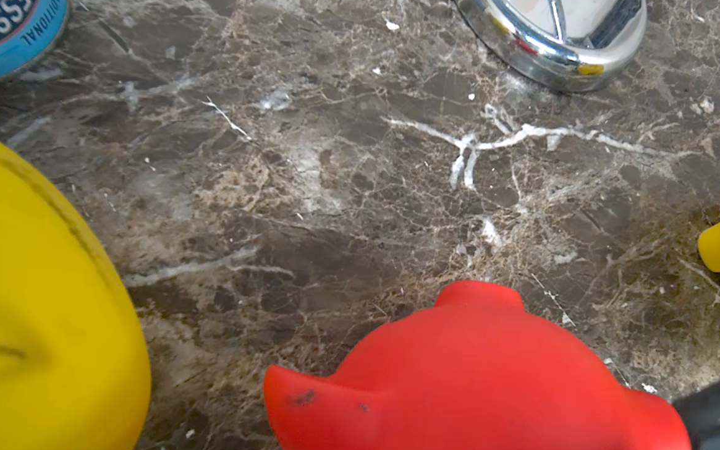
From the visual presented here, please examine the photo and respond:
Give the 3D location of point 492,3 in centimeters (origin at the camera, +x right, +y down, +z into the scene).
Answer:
(7.8, -12.0, 24.1)

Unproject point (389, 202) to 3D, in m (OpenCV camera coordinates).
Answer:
(0.016, -0.010, 0.206)

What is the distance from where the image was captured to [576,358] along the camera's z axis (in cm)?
9.5

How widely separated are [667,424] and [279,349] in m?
0.139

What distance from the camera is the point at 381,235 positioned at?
19.9 centimetres

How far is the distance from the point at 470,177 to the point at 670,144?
0.161 meters

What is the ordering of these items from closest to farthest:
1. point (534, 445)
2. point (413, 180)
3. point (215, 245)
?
point (534, 445) → point (215, 245) → point (413, 180)

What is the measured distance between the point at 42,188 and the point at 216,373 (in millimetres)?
81

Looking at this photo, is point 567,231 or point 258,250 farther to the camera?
point 567,231

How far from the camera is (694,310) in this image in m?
0.216

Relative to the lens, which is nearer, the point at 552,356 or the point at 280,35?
the point at 552,356

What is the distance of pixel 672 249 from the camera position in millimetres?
229

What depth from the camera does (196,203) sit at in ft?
0.624

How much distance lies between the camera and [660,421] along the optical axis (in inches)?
3.67

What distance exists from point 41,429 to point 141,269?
0.311ft

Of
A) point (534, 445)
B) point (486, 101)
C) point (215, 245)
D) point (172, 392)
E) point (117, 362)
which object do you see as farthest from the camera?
point (486, 101)

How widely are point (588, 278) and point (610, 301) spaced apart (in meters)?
0.017

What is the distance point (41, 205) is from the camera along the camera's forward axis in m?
0.113

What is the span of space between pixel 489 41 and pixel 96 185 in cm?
21.0

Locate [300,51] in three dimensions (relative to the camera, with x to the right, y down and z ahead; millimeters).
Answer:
(-27, -80, 226)

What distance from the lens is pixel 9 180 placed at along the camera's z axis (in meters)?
0.111

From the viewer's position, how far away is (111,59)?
0.206 meters
